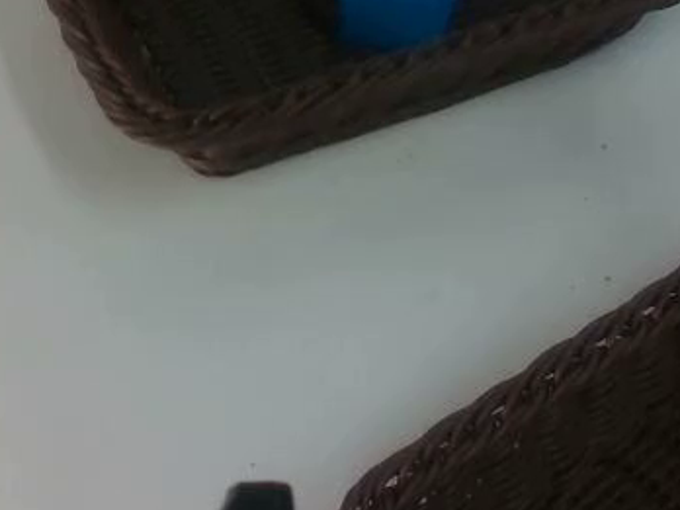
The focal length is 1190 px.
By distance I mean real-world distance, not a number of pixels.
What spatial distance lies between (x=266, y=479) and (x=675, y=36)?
11.77 inches

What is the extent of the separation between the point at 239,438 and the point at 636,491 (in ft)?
0.490

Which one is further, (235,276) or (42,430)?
(235,276)

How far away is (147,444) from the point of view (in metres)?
0.457

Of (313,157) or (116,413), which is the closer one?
(116,413)

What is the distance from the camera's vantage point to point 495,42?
48.4cm

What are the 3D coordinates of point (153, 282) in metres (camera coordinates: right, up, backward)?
(-0.077, -0.011, -0.495)

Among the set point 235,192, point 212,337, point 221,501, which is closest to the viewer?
point 221,501

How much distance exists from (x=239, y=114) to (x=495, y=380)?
0.147m

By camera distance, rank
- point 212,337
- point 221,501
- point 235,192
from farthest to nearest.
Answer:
point 235,192, point 212,337, point 221,501

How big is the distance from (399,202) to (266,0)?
0.391ft

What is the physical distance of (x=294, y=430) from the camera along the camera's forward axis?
1.520 ft

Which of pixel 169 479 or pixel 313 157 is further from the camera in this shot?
pixel 313 157

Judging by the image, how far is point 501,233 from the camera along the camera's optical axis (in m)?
0.517

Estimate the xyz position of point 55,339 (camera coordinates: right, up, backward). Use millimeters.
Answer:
(-113, -33, -478)

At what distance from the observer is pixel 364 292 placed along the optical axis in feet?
1.633

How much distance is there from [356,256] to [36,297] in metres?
0.133

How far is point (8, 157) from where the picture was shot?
52.3 centimetres

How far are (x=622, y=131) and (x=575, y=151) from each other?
0.026 meters

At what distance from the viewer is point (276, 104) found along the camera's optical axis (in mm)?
458

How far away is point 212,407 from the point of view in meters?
0.466

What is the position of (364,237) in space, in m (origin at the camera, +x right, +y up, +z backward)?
(0.010, 0.008, -0.512)

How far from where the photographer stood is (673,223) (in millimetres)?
525
